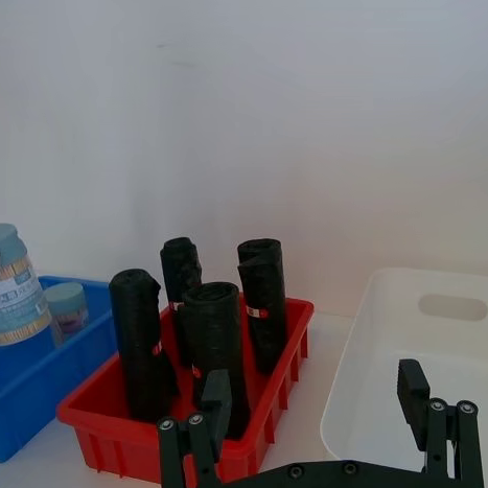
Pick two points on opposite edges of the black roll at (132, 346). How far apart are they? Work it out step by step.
Physical span ≈ 3.8 cm
Endpoints: (118, 349), (160, 342)
Apparent span = √((160 − 118)² + (349 − 342)²) = 43 px
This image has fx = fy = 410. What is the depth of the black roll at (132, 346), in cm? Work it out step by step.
Distance from the camera = focal length × physical span ÷ apparent span = 410 × 3.8 ÷ 43 = 36.2 cm
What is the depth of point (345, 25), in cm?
47.7
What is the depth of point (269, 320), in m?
0.457
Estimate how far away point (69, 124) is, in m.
0.629
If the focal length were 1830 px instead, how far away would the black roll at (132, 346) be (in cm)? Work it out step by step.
Distance from the camera = focal length × physical span ÷ apparent span = 1830 × 3.8 ÷ 43 = 161.7 cm
